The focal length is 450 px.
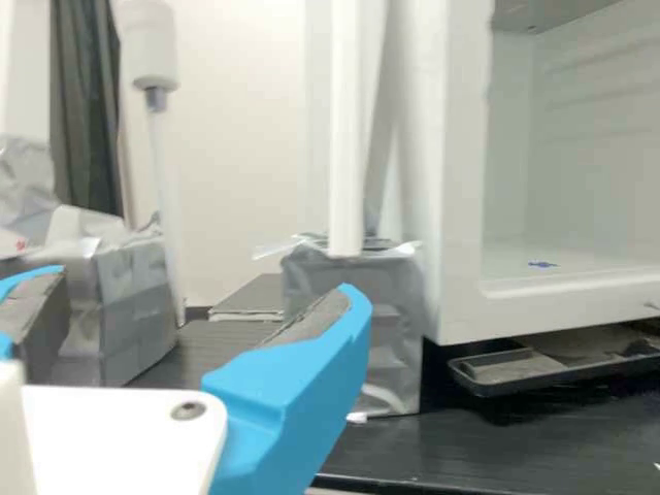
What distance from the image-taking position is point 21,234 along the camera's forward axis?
0.347 m

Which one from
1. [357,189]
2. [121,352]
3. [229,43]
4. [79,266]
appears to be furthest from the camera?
[229,43]

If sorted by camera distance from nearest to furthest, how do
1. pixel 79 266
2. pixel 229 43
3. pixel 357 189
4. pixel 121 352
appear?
1. pixel 357 189
2. pixel 79 266
3. pixel 121 352
4. pixel 229 43

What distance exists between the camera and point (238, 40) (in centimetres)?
106.0

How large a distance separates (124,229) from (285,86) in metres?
0.701

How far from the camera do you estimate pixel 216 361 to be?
1.345 feet

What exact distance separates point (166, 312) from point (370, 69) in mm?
280

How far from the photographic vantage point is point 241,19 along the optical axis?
1.053 metres

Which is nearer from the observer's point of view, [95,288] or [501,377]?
[501,377]

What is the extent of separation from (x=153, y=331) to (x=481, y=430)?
0.280 meters

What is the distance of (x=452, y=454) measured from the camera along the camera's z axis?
0.862 ft

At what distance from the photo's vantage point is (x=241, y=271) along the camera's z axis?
114.0cm

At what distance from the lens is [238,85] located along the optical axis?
107.2cm

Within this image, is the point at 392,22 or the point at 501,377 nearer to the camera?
the point at 501,377

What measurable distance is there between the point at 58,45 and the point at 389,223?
1.026m

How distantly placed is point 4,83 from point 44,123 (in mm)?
47

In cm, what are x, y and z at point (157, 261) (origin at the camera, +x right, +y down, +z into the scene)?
(-15.8, 1.3, 40.4)

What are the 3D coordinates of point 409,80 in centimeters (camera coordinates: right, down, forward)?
(5.6, -12.3, 33.3)

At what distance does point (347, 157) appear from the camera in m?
0.296

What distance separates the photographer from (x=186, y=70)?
1.095 m

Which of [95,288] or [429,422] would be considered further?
[95,288]

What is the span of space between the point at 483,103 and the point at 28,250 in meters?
0.352

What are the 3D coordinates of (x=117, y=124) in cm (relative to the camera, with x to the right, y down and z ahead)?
(-54.1, -30.7, 113.3)
